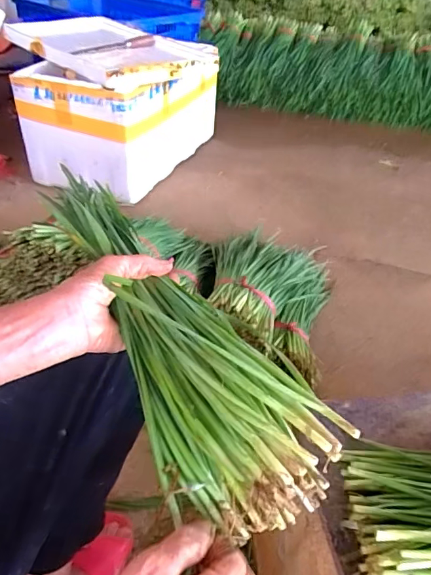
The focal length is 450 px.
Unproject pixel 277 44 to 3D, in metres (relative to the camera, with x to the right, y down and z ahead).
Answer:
(0.299, -1.172, 2.184)

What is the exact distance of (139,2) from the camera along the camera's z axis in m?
2.095

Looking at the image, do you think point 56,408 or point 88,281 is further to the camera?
point 56,408

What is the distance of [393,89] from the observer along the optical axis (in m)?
2.046

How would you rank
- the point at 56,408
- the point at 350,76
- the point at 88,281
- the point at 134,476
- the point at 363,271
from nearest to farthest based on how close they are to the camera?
1. the point at 88,281
2. the point at 56,408
3. the point at 134,476
4. the point at 363,271
5. the point at 350,76

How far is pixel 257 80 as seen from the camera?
2171mm

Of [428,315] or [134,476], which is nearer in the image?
[134,476]

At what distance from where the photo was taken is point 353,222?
1.429 metres

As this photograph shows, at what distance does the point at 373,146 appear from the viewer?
1.903m

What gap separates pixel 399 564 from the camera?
288mm

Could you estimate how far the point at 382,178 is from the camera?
5.293 ft

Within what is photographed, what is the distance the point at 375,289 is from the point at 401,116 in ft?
4.257

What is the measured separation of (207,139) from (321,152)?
1.477ft

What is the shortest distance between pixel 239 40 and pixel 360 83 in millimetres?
619

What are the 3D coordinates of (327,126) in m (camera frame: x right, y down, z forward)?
(0.513, -0.737, 2.064)

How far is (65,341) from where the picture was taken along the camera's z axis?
0.361 metres

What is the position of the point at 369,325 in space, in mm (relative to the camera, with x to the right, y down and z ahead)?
(356, 87, 1049)

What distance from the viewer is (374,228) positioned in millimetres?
1418

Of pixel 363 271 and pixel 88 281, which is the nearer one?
pixel 88 281

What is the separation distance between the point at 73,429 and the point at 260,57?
2.173 meters

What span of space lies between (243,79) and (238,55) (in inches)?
4.66

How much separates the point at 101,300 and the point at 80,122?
1.043 meters

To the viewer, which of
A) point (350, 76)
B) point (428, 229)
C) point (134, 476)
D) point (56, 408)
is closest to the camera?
point (56, 408)
